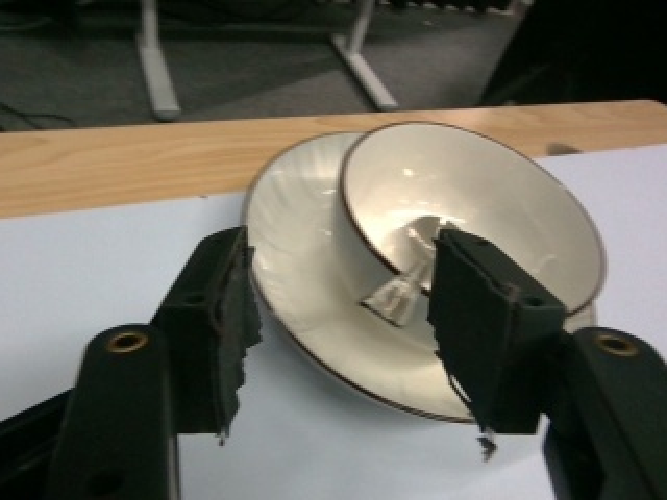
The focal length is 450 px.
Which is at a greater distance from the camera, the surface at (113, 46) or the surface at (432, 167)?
The surface at (113, 46).
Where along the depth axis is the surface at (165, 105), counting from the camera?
4.1 ft.
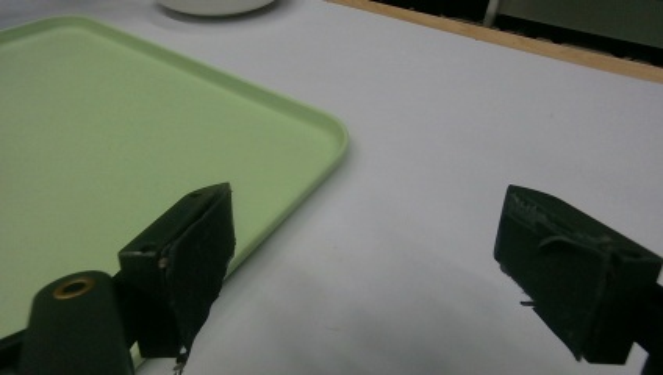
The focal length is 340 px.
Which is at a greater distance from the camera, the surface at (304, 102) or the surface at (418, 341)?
The surface at (304, 102).
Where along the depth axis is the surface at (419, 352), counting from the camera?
0.5 ft.
